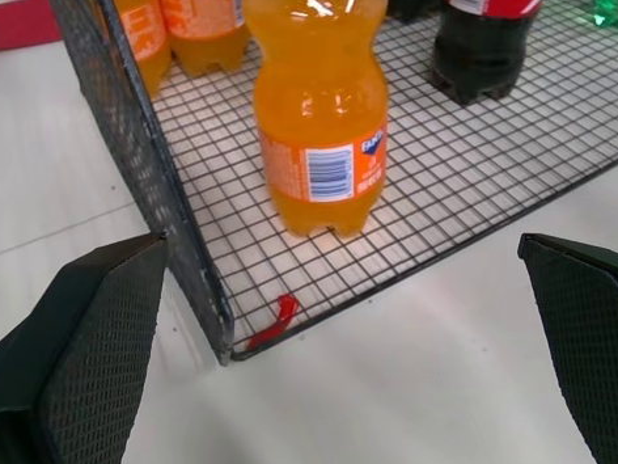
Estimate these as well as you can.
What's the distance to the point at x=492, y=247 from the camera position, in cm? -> 27.1 centimeters
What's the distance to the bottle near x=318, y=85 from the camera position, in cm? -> 20.9 centimeters
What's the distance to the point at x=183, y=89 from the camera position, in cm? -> 36.1 centimeters
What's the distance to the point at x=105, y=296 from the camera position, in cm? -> 7.3 centimeters
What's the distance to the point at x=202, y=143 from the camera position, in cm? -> 32.5 centimeters
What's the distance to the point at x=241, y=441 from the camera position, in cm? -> 20.6 centimeters
